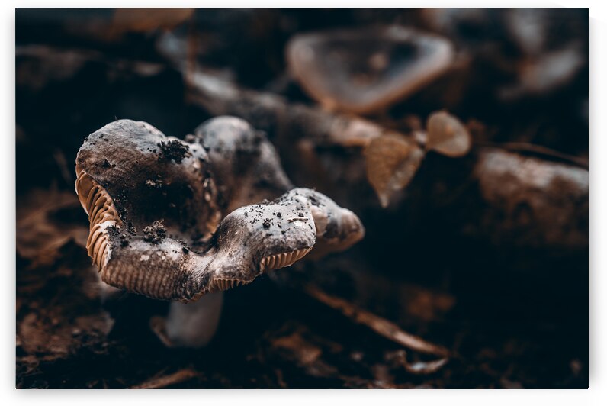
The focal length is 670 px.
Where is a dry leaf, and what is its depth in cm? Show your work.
Position in the image: (391, 164)
Endpoints: (380, 201), (402, 136)
Size in the image = √((402 − 380)² + (201 − 136)²) = 69 px
Real size ≈ 2.2 cm
Distance from the camera = focal length × real size ÷ size in the image = 670 × 2.2 ÷ 69 = 21.4 cm
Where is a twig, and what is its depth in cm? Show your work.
Position in the image: (377, 323)
Endpoints: (304, 288), (446, 356)
Size in the image = √((446 − 304)² + (356 − 288)²) = 157 px
Real size ≈ 4.9 cm
Distance from the camera = focal length × real size ÷ size in the image = 670 × 4.9 ÷ 157 = 20.9 cm
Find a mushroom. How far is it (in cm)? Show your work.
Position in the image: (197, 213)
Endpoints: (78, 194), (361, 236)
Size in the image = √((361 − 78)² + (236 − 194)²) = 286 px
Real size ≈ 7.3 cm
Distance from the camera = focal length × real size ÷ size in the image = 670 × 7.3 ÷ 286 = 17.1 cm
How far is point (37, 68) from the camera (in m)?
0.21
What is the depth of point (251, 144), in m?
0.20
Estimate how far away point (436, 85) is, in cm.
25.1
